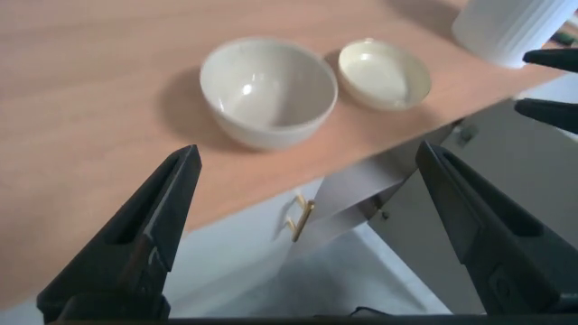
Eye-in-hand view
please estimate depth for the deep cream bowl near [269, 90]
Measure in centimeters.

I'd say 37.0 cm.

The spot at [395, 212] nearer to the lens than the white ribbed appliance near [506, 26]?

no

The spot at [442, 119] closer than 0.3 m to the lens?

no

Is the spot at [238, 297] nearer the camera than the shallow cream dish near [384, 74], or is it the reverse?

It's the shallow cream dish near [384, 74].

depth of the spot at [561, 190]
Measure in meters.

0.530 m from the camera.

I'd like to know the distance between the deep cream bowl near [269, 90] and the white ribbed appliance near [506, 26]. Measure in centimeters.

43.2 cm

